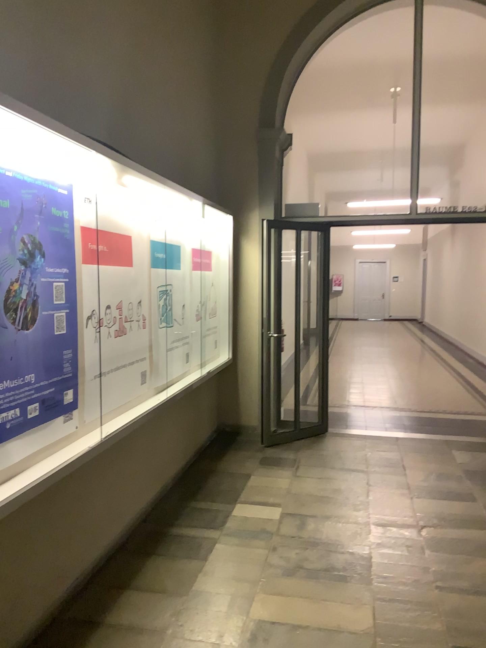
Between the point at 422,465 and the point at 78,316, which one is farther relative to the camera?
the point at 422,465

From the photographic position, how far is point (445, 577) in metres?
2.80

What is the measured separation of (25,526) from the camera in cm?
225

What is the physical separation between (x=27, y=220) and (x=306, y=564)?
2.25 meters

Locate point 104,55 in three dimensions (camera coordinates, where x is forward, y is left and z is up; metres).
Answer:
(2.87, 0.74, 1.39)

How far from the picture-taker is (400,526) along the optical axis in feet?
11.0

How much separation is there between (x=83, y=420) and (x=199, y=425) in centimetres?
213

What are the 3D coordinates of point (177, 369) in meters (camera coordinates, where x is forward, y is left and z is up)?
(4.01, 0.48, -0.39)

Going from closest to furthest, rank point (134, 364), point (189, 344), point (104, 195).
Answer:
point (104, 195)
point (134, 364)
point (189, 344)

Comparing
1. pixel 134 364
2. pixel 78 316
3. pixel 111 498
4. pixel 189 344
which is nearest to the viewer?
pixel 78 316

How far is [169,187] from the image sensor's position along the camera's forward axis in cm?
353

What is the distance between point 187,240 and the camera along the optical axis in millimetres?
4082

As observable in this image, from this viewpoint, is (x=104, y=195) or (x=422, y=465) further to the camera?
(x=422, y=465)

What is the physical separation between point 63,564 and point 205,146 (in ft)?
11.0

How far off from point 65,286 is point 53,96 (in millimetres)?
844

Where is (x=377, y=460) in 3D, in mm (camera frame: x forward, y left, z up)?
(4496, -1131, -1203)

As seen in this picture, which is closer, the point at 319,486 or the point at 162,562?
the point at 162,562

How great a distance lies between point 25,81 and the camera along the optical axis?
2.18 meters

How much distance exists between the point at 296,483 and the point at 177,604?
1.64 m

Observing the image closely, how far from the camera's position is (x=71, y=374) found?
2496mm

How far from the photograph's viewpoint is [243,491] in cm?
390

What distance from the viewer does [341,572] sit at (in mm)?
2846

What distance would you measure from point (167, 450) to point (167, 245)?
4.82 ft
